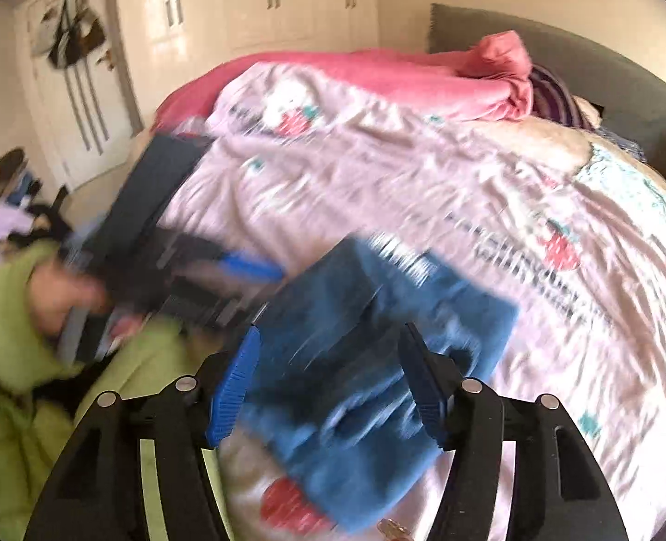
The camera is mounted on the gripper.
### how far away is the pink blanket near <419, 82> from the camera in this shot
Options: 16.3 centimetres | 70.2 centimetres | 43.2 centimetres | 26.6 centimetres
70.2 centimetres

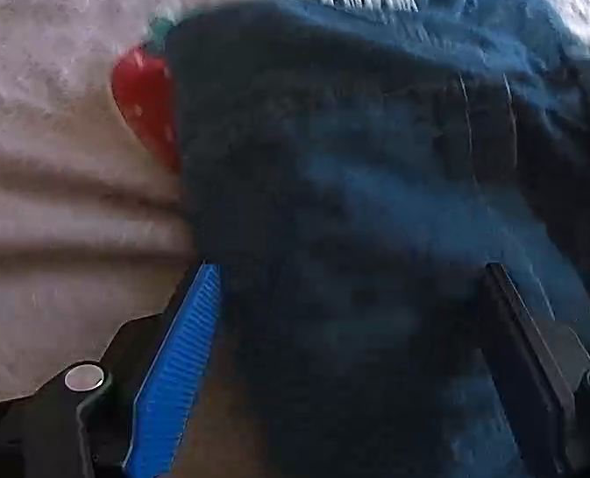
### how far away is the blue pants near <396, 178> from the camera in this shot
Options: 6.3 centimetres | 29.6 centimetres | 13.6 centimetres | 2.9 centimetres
13.6 centimetres

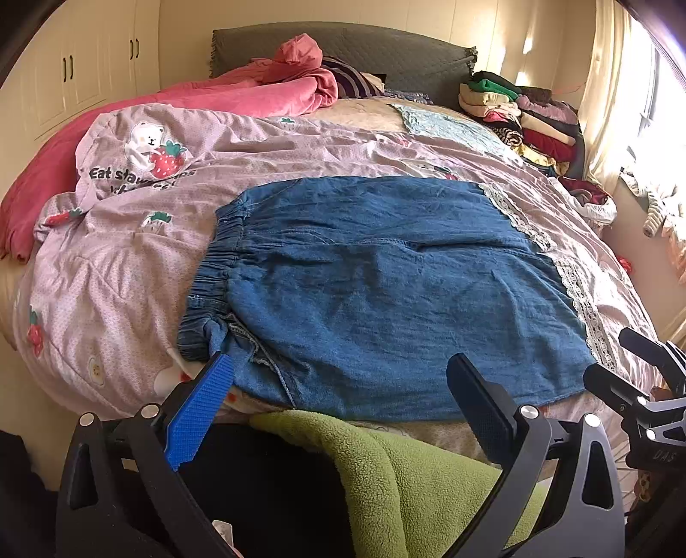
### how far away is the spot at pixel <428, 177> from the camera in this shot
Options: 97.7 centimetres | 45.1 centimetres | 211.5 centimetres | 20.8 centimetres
45.1 centimetres

